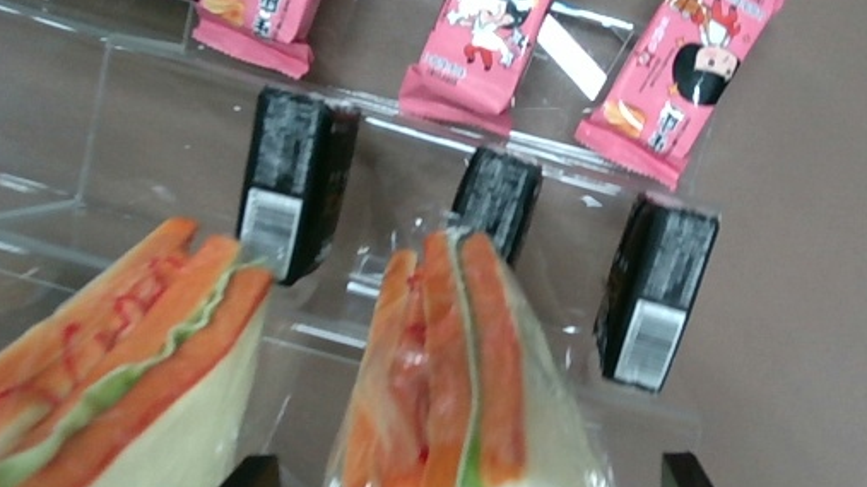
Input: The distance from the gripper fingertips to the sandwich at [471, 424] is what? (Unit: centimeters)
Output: 1.0 cm.
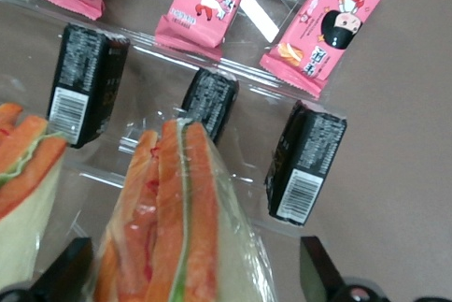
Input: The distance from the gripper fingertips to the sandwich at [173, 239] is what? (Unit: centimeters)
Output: 2.4 cm.
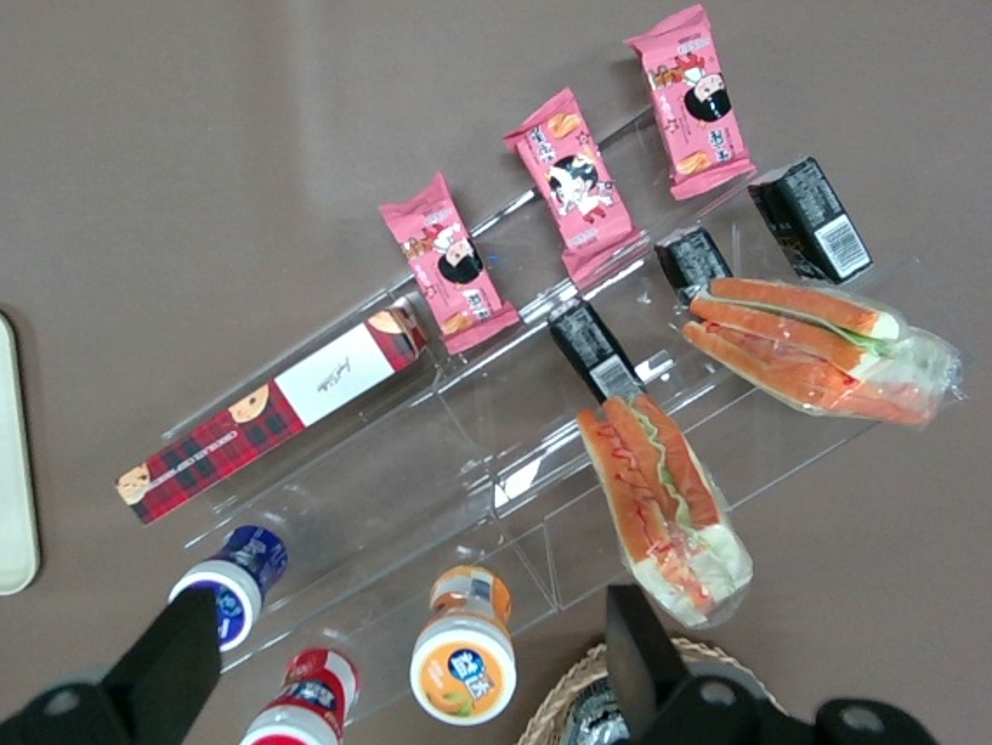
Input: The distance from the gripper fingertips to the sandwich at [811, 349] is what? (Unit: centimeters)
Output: 23.6 cm.
